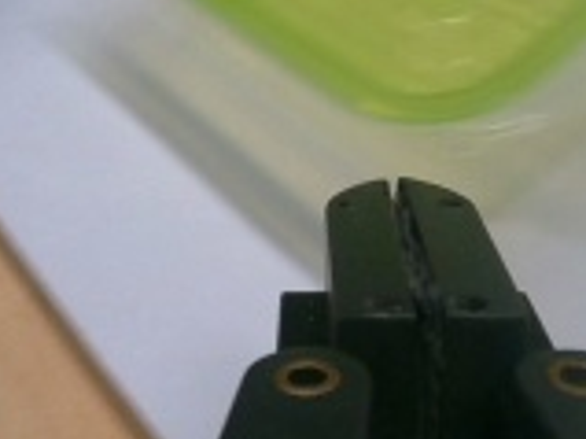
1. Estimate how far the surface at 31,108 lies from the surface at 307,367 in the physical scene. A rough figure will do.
20 cm
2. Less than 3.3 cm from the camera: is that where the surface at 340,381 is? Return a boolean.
false
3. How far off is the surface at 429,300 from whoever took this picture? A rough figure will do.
8 cm
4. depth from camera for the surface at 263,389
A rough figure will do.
7 cm
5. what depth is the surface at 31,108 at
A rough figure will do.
25 cm
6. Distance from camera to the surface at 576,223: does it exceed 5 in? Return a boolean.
true
